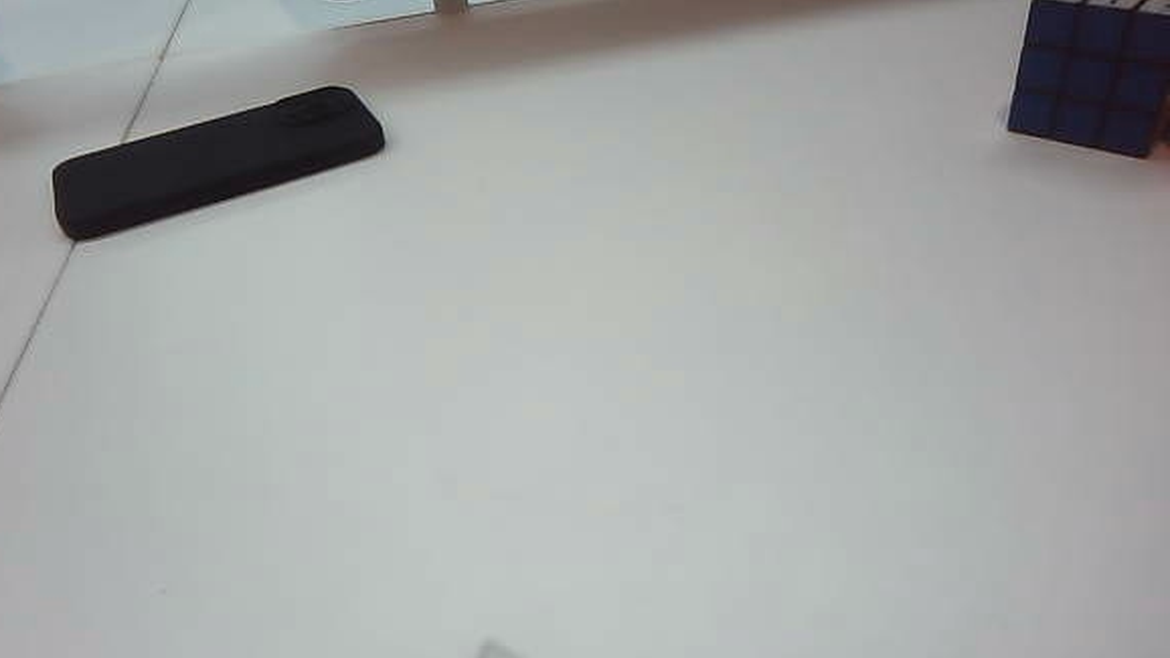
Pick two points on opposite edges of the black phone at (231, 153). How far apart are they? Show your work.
Real size ≈ 16.0 cm
Opposite edges: (55, 206), (370, 113)
Size in the image = √((370 - 55)² + (206 - 113)²) = 328 px
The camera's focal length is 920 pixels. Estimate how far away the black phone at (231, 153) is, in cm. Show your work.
Depth = focal length × real size / size in the image = 920 × 16.0 / 328 = 44.9 cm
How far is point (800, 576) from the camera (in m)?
0.242
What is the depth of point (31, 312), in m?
0.396
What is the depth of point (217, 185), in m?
0.450
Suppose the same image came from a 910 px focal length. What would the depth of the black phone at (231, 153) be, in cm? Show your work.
Depth = focal length × real size / size in the image = 910 × 16.0 / 328 = 44.4 cm
